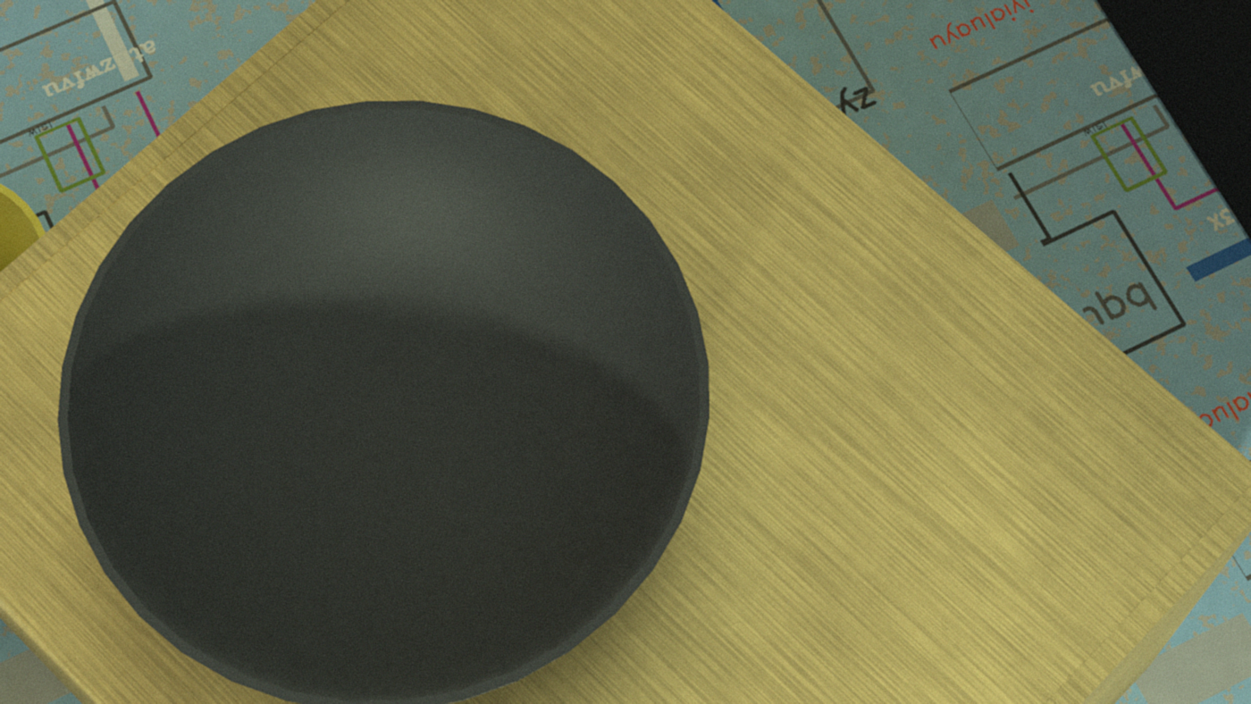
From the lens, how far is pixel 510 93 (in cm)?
88.5

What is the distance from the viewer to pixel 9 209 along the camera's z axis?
40.44 inches

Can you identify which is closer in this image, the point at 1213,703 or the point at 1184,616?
the point at 1184,616

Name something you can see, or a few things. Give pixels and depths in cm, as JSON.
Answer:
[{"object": "bowl", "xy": [383, 405], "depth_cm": 83.9}]

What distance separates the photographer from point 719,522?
828mm

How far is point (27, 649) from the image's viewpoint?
3.459 ft

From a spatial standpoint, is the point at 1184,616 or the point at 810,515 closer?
the point at 810,515

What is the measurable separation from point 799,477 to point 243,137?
20.9cm

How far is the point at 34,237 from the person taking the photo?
3.363 ft

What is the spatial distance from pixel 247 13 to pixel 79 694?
0.35m

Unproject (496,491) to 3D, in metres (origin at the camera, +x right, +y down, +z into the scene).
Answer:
(-0.042, 0.045, 0.828)

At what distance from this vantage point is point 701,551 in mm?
824

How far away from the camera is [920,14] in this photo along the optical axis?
1.16 meters

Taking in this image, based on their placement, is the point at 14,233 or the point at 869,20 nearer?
the point at 14,233

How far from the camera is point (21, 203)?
40.02 inches

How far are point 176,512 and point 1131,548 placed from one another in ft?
1.00

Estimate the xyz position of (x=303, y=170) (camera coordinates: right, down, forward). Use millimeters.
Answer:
(-104, -59, 826)

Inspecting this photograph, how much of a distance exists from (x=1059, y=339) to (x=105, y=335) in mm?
310
